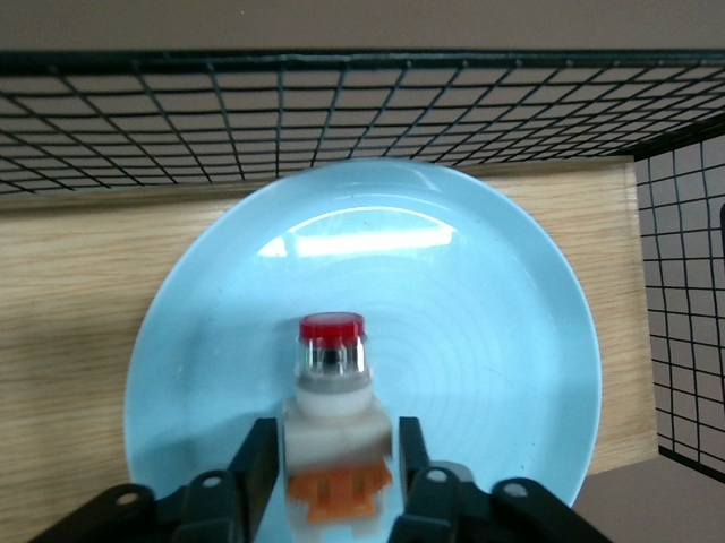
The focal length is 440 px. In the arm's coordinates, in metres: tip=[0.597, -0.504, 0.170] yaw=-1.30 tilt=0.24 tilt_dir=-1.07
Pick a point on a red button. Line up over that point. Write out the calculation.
Red button: at (332, 390)
Going straight down, the gripper lands at: (338, 442)
Error right in the picture ~ -0.002 m
Error up in the picture ~ 0.021 m
Picture right, in the arm's axes = (cos(yaw), sin(yaw)) = (cos(-1.30), sin(-1.30)) = (0.267, -0.964)
Picture up, in the arm's axes = (-sin(yaw), cos(yaw)) = (0.964, 0.267)
Move = error right * picture right + error up * picture up = -0.002 * (0.267, -0.964) + 0.021 * (0.964, 0.267) = (0.020, 0.008) m
New position = tip + move = (0.597, -0.504) + (0.020, 0.008) = (0.617, -0.496) m
Distance to move = sqrt(0.020**2 + 0.008**2) = 0.022 m
Lined up before the move (within 0.02 m)? 0.022 >= 0.02, so no
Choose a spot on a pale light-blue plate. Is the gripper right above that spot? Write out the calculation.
Pale light-blue plate: at (476, 306)
Going straight down, the gripper lands at: (338, 442)
Error right in the picture ~ 0.079 m
Error up in the picture ~ 0.045 m
Picture right, in the arm's axes = (cos(yaw), sin(yaw)) = (cos(-1.30), sin(-1.30)) = (0.267, -0.964)
Picture up, in the arm's axes = (-sin(yaw), cos(yaw)) = (0.964, 0.267)
Move = error right * picture right + error up * picture up = 0.079 * (0.267, -0.964) + 0.045 * (0.964, 0.267) = (0.064, -0.064) m
New position = tip + move = (0.597, -0.504) + (0.064, -0.064) = (0.661, -0.568) m
Distance to move = sqrt(0.064**2 + (-0.064)**2) = 0.091 m
Lined up (within 0.02 m)? 0.091 >= 0.02, so no
